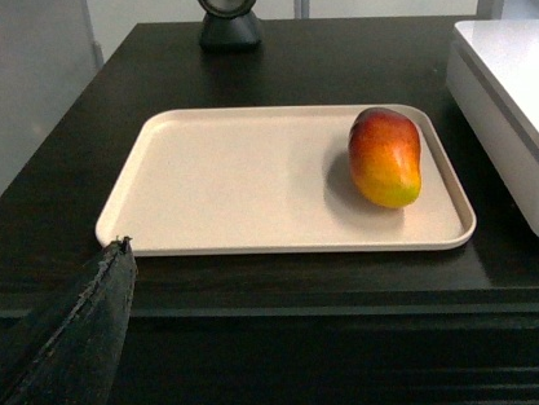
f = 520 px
Question: If the camera had to dodge the oval red-and-yellow mango, which way should it dodge, left or right?
1: right
2: left
Answer: 2

Question: Sweeping right in the camera image, does the gripper travel away from or toward the oval red-and-yellow mango?
1: away from
2: toward
Answer: 2

